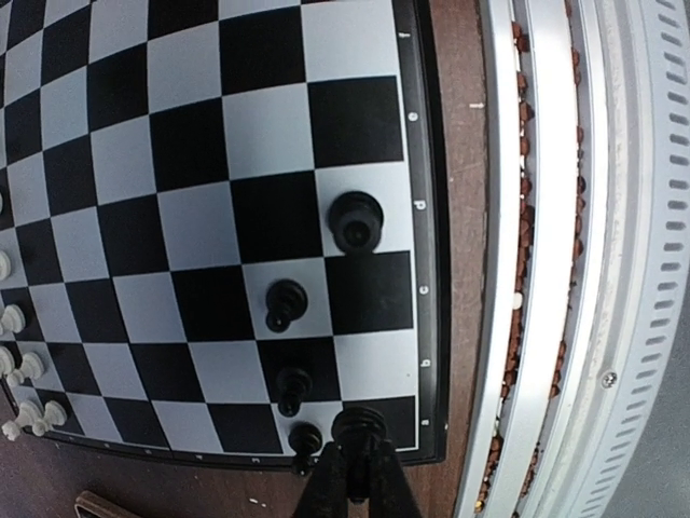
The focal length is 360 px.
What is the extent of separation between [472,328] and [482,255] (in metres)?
0.03

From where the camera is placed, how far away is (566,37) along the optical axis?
12.1 centimetres

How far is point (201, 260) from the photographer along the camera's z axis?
0.13 metres

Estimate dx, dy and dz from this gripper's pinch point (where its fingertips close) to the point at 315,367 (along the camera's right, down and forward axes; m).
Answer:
(-0.017, -0.013, 0.050)

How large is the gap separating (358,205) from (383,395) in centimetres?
8.0

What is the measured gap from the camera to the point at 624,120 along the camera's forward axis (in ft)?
0.42

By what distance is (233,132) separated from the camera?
0.391 ft

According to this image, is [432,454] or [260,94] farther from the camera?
[432,454]

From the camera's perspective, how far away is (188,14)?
0.11 m

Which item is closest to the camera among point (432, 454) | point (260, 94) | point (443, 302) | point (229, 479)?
point (260, 94)

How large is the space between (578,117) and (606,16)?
0.186 ft

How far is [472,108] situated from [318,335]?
11.0 centimetres

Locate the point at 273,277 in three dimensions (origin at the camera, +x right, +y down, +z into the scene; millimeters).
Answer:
(-30, 3, 133)

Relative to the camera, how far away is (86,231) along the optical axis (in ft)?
0.42

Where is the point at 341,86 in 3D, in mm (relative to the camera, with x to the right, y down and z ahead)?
(-5, -63, 115)

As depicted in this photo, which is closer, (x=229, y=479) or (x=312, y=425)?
(x=312, y=425)

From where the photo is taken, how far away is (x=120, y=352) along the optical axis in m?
0.14

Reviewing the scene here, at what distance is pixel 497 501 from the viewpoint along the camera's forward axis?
18.9cm

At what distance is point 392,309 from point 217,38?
0.404ft

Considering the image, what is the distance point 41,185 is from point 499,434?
0.27 meters

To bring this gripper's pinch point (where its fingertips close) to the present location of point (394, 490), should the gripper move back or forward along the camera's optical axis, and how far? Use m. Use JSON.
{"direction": "back", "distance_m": 0.026}

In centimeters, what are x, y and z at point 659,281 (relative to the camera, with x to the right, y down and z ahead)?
(16.3, 0.6, 14.7)

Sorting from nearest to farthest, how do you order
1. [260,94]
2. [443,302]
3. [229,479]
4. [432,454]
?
[260,94]
[443,302]
[432,454]
[229,479]

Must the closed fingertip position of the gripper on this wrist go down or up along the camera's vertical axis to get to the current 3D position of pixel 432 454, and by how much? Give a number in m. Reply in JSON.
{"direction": "down", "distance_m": 0.036}

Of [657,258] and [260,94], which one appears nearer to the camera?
[260,94]

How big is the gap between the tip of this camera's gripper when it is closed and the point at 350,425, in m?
0.01

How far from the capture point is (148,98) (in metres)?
0.12
